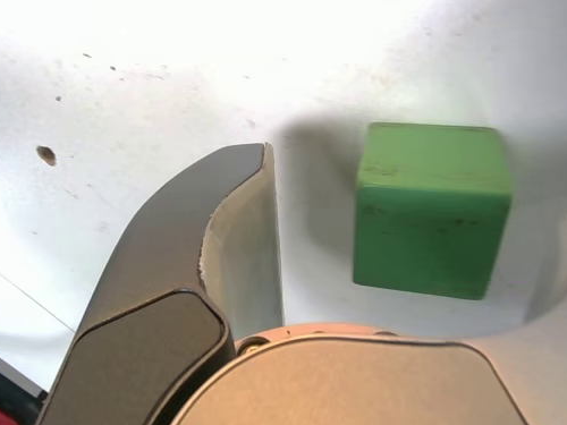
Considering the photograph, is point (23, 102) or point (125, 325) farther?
point (23, 102)

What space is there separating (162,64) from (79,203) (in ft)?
0.310

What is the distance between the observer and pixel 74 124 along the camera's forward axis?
7.31 inches

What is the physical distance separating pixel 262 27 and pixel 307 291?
122 millimetres

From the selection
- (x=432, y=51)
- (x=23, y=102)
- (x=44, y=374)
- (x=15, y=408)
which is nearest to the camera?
(x=432, y=51)

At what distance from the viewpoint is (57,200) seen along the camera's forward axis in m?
0.218

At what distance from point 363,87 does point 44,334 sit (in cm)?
27.9

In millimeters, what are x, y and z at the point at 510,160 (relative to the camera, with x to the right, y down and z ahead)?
(76, -18, 148)

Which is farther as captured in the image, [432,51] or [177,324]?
[432,51]

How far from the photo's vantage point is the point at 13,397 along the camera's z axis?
121.9 cm

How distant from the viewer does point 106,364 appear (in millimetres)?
65

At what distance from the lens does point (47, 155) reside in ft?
0.661

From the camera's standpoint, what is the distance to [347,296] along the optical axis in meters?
0.207

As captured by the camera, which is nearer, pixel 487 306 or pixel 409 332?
pixel 487 306

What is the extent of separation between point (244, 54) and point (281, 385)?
11.9 cm

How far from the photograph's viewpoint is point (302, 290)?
0.212 m

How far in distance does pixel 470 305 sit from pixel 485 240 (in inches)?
3.37

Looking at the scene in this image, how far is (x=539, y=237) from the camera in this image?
163 mm

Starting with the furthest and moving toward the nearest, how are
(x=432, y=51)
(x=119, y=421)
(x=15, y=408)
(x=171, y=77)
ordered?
(x=15, y=408), (x=171, y=77), (x=432, y=51), (x=119, y=421)

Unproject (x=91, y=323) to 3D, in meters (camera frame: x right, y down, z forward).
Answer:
(-0.031, 0.018, 0.071)

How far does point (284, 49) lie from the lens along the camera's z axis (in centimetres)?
14.4

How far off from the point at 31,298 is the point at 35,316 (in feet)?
0.062

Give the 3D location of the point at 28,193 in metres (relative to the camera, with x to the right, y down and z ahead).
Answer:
(-0.130, -0.010, 0.220)
